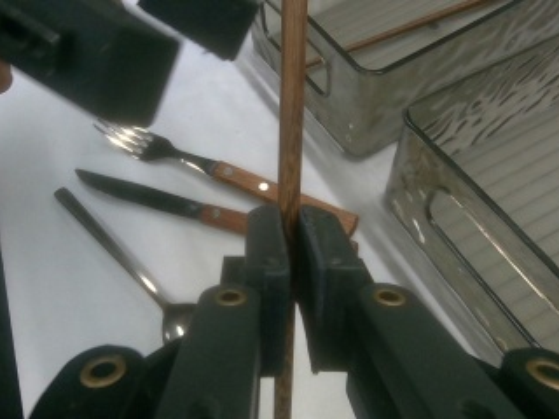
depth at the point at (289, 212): 0.087 m
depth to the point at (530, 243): 0.144 m
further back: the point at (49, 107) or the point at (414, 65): the point at (49, 107)
